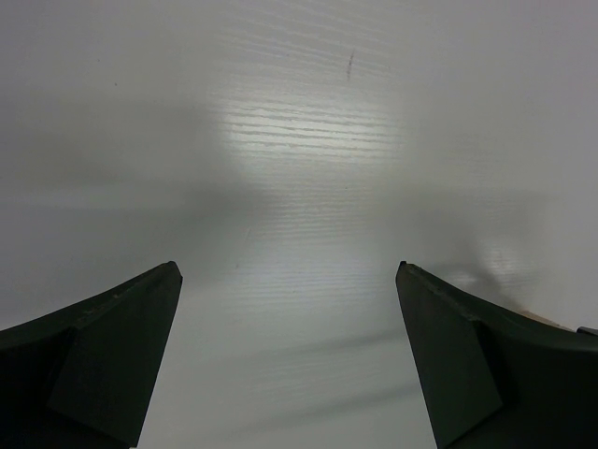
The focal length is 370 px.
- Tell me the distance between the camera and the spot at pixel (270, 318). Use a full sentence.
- From the lens, the spot at pixel (270, 318) is about 0.240 metres away.
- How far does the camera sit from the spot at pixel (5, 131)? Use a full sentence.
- From the viewpoint of this photo, the spot at pixel (5, 131) is 0.158 metres away.
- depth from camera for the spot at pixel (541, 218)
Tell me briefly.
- The depth at the spot at pixel (541, 218) is 0.312 metres.
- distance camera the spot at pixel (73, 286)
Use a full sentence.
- The estimated depth of the spot at pixel (73, 286) from the camera is 0.188 metres.
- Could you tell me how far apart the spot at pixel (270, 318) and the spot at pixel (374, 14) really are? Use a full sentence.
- Between the spot at pixel (270, 318) and the spot at pixel (374, 14), the distance is 0.192 metres.
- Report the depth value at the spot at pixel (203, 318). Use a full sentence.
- The estimated depth of the spot at pixel (203, 318) from the camera is 0.222 metres.
